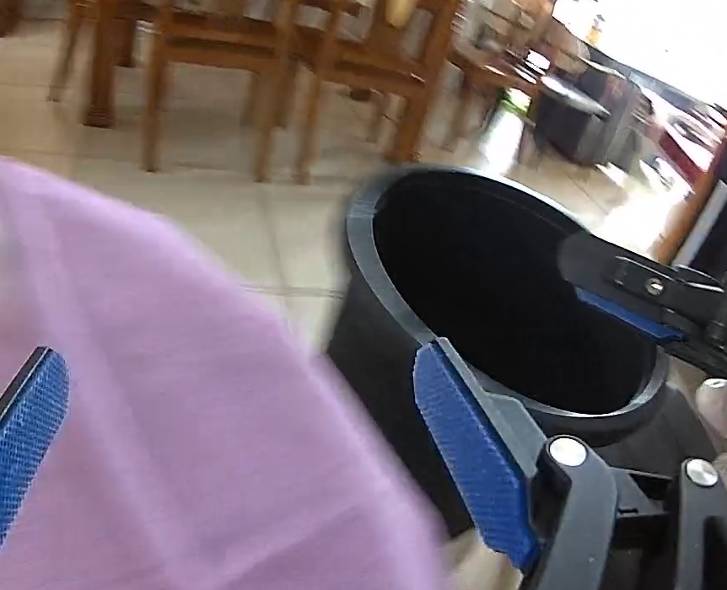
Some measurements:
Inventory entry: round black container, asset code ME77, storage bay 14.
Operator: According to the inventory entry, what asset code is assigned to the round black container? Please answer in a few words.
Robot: Asset code ME77
Operator: What's the range from the camera to the spot at pixel <589, 2>?
Robot: Its depth is about 2.638m.
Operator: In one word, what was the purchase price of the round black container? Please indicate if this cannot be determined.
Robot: Indeterminable
Operator: how much behind the purple cloth at <127, 496> is the spot at pixel <313, 124>
Robot: 1.626m more distance.
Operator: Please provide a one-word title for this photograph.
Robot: Indoors
Operator: Camera-to-spot at pixel <643, 280> range?
Robot: Estimated at 0.283m.
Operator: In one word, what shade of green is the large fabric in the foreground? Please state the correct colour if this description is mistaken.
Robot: Purple
